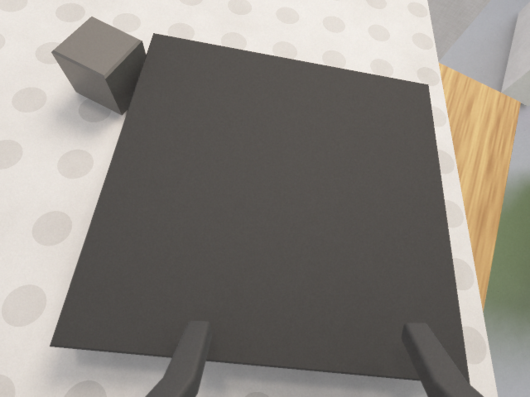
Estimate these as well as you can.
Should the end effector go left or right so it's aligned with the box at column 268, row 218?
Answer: Left.
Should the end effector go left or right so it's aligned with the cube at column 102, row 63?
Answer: Left.
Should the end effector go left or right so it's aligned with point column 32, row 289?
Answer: Left.
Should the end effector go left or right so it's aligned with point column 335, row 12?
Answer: Right.
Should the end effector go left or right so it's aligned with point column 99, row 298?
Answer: Left.
